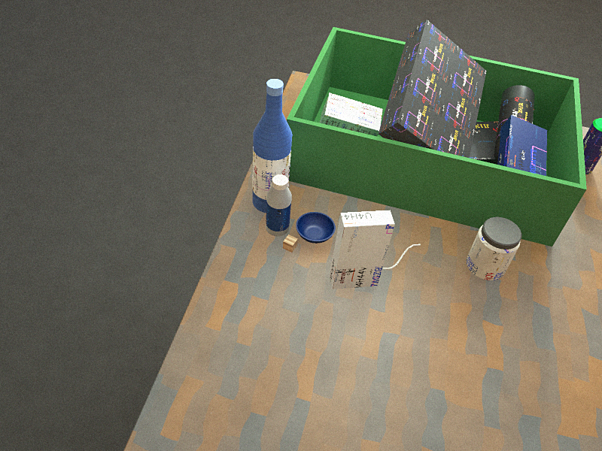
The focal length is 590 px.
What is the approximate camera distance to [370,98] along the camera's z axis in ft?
5.10

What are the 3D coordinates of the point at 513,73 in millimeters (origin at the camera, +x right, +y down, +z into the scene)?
(511, -366, 1406)

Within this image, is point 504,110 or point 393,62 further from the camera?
point 393,62

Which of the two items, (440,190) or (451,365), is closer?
(451,365)

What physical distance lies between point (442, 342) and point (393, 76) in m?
0.74

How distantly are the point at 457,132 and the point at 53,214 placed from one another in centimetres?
151.2

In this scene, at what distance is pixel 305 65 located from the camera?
2878 millimetres

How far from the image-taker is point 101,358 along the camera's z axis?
174.1 cm

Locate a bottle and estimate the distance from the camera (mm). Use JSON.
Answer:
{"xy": [270, 146], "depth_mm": 1114}

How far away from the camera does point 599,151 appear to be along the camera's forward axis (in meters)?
1.35

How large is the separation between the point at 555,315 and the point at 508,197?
24.7cm

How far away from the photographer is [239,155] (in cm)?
239.5

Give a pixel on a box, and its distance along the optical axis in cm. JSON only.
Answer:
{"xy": [360, 248], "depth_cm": 104.5}

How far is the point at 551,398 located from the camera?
100.5 centimetres

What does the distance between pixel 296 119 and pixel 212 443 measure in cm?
64.2

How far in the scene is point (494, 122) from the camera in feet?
4.75

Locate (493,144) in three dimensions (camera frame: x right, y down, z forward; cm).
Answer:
(45.6, -19.2, 138.9)

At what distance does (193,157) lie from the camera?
2.37 meters

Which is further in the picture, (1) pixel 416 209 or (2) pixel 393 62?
(2) pixel 393 62
